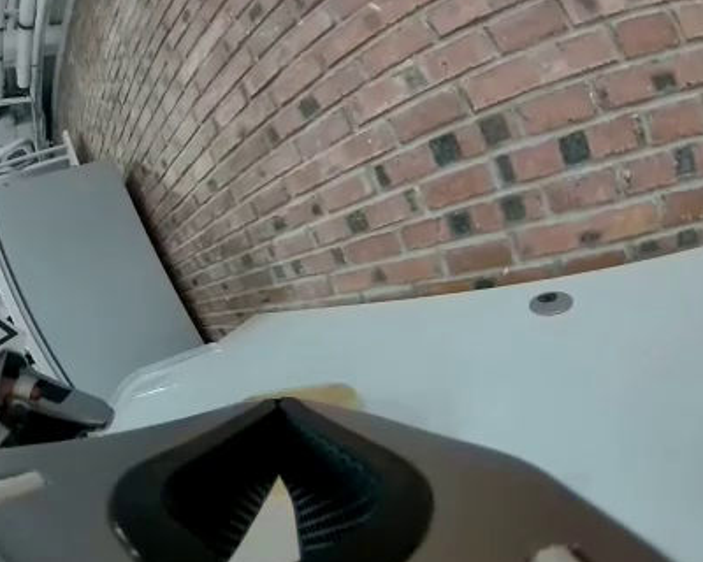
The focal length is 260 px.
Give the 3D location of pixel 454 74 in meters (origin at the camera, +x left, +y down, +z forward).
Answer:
(-0.162, -0.291, 0.327)

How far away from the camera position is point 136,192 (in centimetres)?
82.4

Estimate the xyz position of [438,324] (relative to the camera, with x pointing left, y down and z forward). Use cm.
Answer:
(-13.3, 6.5, 40.8)

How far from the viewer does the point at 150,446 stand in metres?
0.06

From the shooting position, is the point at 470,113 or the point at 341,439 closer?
the point at 341,439

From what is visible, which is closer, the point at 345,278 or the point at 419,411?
the point at 419,411

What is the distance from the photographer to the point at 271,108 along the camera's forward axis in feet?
1.50

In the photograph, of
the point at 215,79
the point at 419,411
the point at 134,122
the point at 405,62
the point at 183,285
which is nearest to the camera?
the point at 419,411

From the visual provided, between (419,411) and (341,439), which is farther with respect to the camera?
(419,411)

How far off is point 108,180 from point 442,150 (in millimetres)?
1073

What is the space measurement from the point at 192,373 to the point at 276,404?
585 millimetres

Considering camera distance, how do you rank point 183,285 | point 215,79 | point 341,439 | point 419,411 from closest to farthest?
point 341,439, point 419,411, point 215,79, point 183,285

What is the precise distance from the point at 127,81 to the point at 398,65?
93.5cm

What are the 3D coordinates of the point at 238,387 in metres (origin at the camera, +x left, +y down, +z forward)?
(0.197, 0.196, 0.431)

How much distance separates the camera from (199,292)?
90.4 cm

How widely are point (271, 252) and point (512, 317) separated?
0.52 metres

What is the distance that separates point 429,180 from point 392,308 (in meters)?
0.23

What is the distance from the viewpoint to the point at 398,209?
46.2 centimetres

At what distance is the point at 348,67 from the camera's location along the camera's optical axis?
372 millimetres

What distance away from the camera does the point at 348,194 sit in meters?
0.49

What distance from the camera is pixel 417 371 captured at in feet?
1.09

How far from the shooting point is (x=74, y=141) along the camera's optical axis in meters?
0.96

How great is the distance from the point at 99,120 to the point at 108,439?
1474mm
